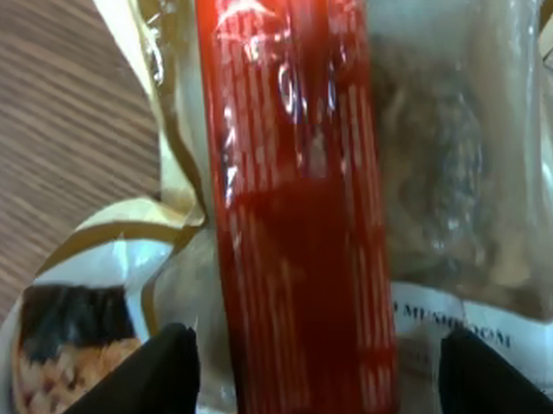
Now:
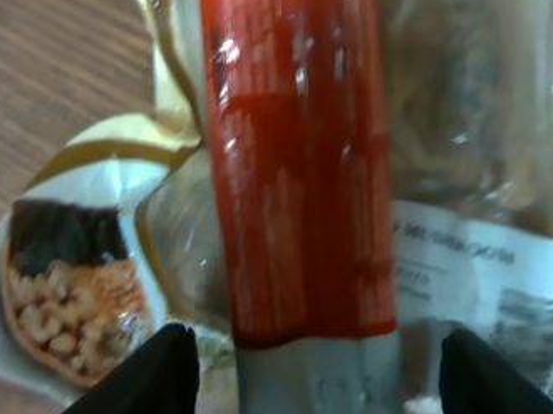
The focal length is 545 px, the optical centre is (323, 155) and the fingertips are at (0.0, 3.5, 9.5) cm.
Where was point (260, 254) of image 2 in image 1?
[265, 343]
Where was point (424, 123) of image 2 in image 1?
[419, 207]
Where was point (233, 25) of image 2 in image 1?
[238, 128]
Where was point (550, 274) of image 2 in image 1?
[547, 357]
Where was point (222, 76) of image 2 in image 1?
[227, 173]
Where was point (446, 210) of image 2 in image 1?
[444, 292]
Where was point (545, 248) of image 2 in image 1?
[541, 332]
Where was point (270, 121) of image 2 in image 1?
[273, 216]
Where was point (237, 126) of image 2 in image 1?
[241, 220]
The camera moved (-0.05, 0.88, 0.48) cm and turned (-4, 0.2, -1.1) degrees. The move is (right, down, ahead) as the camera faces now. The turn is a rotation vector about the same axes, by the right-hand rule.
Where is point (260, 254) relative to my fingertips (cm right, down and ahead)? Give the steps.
Match in image 1: (265, 343)
Lens distortion: small
Without the rotation = (265, 343) rotated by (4, -0.2, 1.1) degrees = (261, 300)
Disparity in y = 300 − 254 = 46 px
Pixels from centre = 300 − 155 = 145 px
Depth = (focal length × move down − pixels from centre × move ahead) / disparity = (545 × 0.88 − 145 × 0.48) / 46 = (479.6 − 69.6) / 46 = 410 / 46 = 8.9 cm
Right of the camera = (x − centre x) × depth / focal length = (260 − 323) × 8.9 / 545 = -1.0 cm
Down from the camera = (y − centre y) × depth / focal length = (254 − 155) × 8.9 / 545 = 1.6 cm
From the fingertips = (right, down, depth) − fingertips = (-1.0, 1.6, 8.9) − (0.0, 3.5, 9.5) = (-1.0, -1.9, -0.6) cm
Between the fingers? no
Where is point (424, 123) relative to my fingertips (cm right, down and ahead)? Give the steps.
Match in image 1: (419, 207)
Lens distortion: small
Without the rotation = (419, 207) rotated by (4, -0.2, 1.1) degrees = (416, 171)
Disparity in y = 171 − 123 = 48 px
Pixels from centre = 171 − 155 = 16 px
Depth = (focal length × move down − pixels from centre × move ahead) / disparity = (545 × 0.88 − 16 × 0.48) / 48 = (479.6 − 7.68) / 48 = 471.92 / 48 = 9.8 cm
Right of the camera = (x − centre x) × depth / focal length = (424 − 323) × 9.8 / 545 = 1.8 cm
Down from the camera = (y − centre y) × depth / focal length = (123 − 155) × 9.8 / 545 = -0.6 cm
From the fingertips = (right, down, depth) − fingertips = (1.8, -0.6, 9.8) − (0.0, 3.5, 9.5) = (1.8, -4.1, 0.3) cm
Between the fingers? no
